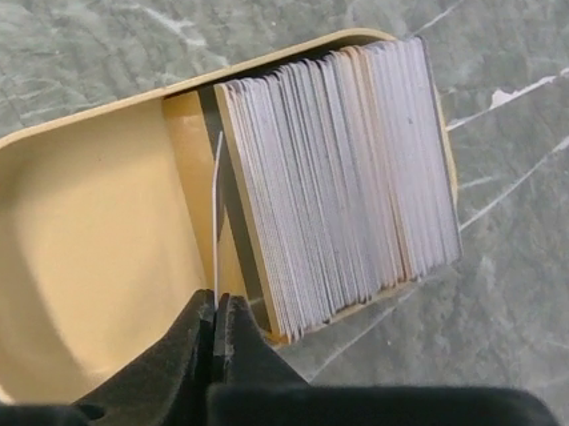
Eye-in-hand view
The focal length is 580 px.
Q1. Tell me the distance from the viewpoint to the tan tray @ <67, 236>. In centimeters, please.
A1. 20.7

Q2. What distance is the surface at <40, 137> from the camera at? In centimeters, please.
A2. 19.9

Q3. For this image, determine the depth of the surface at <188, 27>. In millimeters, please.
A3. 231

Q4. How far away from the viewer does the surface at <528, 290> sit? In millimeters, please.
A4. 333

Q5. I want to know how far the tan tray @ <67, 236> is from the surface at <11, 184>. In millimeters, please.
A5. 27

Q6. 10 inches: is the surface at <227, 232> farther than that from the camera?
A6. nope

